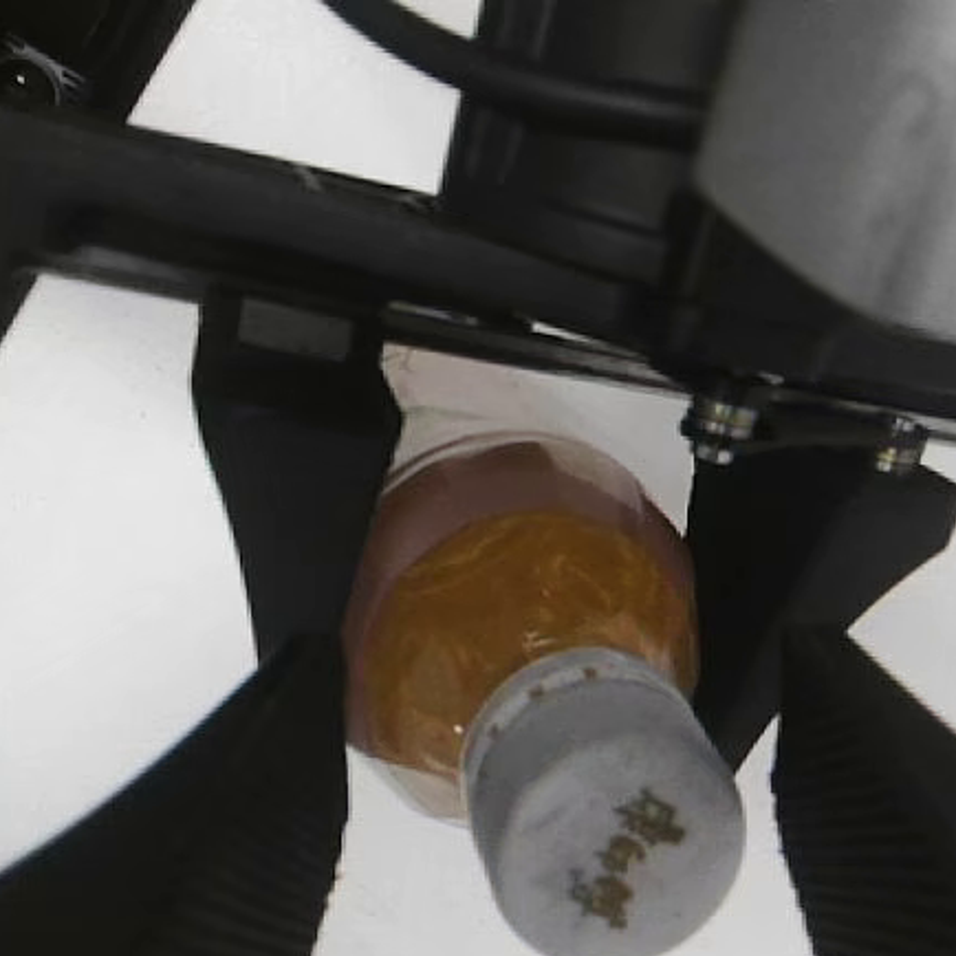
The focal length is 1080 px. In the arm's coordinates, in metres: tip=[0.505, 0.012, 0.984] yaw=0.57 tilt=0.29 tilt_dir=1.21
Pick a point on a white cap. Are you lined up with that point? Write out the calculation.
White cap: at (602, 794)
Where the gripper would land: (570, 714)
Offset right in the image ≈ 0.001 m
Offset up in the image ≈ -0.003 m
Image right, in the arm's axes = (cos(yaw), sin(yaw)) = (cos(0.57), sin(0.57)) = (0.842, 0.540)
Image up, in the arm's axes = (-sin(yaw), cos(yaw)) = (-0.540, 0.842)
Move = offset right · image right + offset up · image up = 0.001 · (0.842, 0.540) + (-0.003) · (-0.540, 0.842) = (0.002, -0.002) m
New position = tip + move = (0.505, 0.012) + (0.002, -0.002) = (0.507, 0.010) m
Length of the move = √(0.002² + (-0.002)²) = 0.003 m
Lined up (within 0.02 m)? 0.003 < 0.02, so yes
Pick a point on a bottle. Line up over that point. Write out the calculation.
Bottle: at (523, 615)
Where the gripper would land: (570, 714)
Offset right in the image ≈ -0.001 m
Offset up in the image ≈ 0.003 m
Image right, in the arm's axes = (cos(yaw), sin(yaw)) = (cos(0.57), sin(0.57)) = (0.842, 0.540)
Image up, in the arm's axes = (-sin(yaw), cos(yaw)) = (-0.540, 0.842)
Move = offset right · image right + offset up · image up = -0.001 · (0.842, 0.540) + 0.003 · (-0.540, 0.842) = (-0.002, 0.002) m
New position = tip + move = (0.505, 0.012) + (-0.002, 0.002) = (0.503, 0.014) m
Length of the move = √((-0.002)² + 0.002²) = 0.003 m
Lined up before moving (within 0.02 m)? 0.003 < 0.02, so yes
